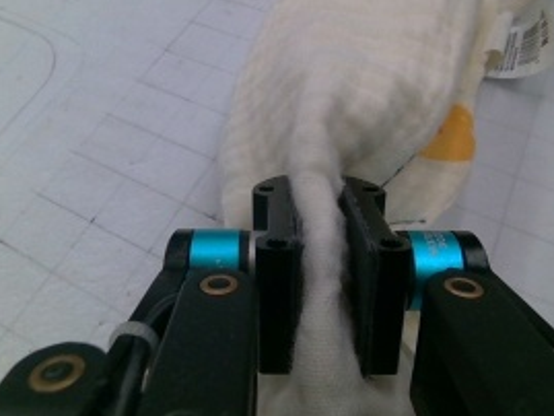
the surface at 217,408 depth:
4.9 centimetres
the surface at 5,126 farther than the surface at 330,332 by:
8.3 centimetres
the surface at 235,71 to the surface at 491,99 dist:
9.9 centimetres
